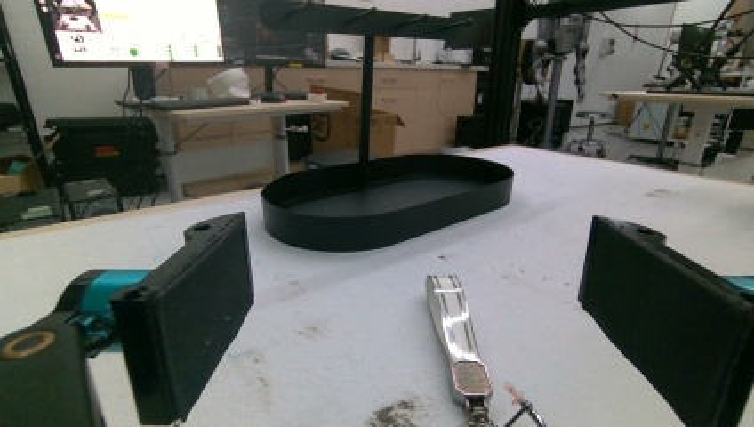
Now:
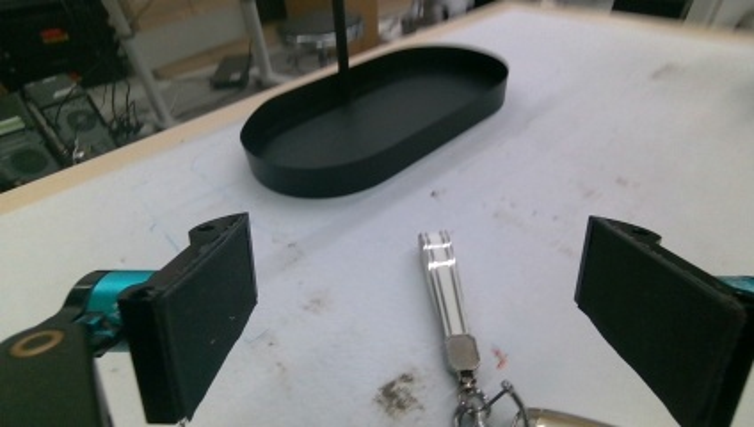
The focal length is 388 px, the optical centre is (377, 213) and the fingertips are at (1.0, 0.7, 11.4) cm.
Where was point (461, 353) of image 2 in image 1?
[469, 377]
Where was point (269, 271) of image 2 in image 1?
[267, 301]
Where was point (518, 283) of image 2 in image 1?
[531, 331]
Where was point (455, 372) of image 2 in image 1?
[463, 402]
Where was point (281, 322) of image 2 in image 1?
[271, 343]
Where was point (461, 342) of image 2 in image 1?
[469, 367]
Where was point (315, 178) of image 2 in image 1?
[327, 229]
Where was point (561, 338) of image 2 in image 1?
[581, 382]
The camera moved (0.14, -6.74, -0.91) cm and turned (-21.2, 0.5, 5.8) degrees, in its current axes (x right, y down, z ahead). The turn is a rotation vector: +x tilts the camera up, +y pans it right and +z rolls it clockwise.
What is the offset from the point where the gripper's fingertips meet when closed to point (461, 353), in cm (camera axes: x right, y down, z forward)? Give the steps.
Match in image 1: (469, 377)
Lens distortion: small
Without the rotation = (469, 377) rotated by (21.2, -0.5, -5.8) degrees = (467, 216)
Parallax in y = 216 − 353 = -137 px
Pixels from centre = 216 − 213 = 3 px
Depth = (focal length × move down − pixels from centre × move ahead) ÷ parallax = (388 × (-6.74) − 3 × (-0.91)) ÷ (-137) = (-2615.12 − (-2.73)) ÷ (-137) = -2612.39 ÷ (-137) = 19.1 cm
Right of the camera = (x − centre x) × depth ÷ focal length = (461 − 377) × 19.1 ÷ 388 = 4.1 cm
Down from the camera = (y − centre y) × depth ÷ focal length = (353 − 213) × 19.1 ÷ 388 = 6.9 cm
From the fingertips = (right, down, depth) − fingertips = (4.1, 6.9, 19.1) − (1.0, 0.7, 11.4) = (3.1, 6.2, 7.7) cm
Between the fingers? no
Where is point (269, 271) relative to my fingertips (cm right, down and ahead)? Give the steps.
Match in image 1: (267, 301)
Lens distortion: small
Without the rotation = (267, 301) rotated by (21.2, -0.5, -5.8) degrees = (268, 167)
Parallax in y = 167 − 271 = -104 px
Pixels from centre = 167 − 213 = -46 px
Depth = (focal length × move down − pixels from centre × move ahead) ÷ parallax = (388 × (-6.74) − (-46) × (-0.91)) ÷ (-104) = (-2615.12 − 41.86) ÷ (-104) = -2656.98 ÷ (-104) = 25.5 cm
Right of the camera = (x − centre x) × depth ÷ focal length = (269 − 377) × 25.5 ÷ 388 = -7.1 cm
Down from the camera = (y − centre y) × depth ÷ focal length = (271 − 213) × 25.5 ÷ 388 = 3.8 cm
From the fingertips = (right, down, depth) − fingertips = (-7.1, 3.8, 25.5) − (1.0, 0.7, 11.4) = (-8.1, 3.1, 14.1) cm
Between the fingers? no
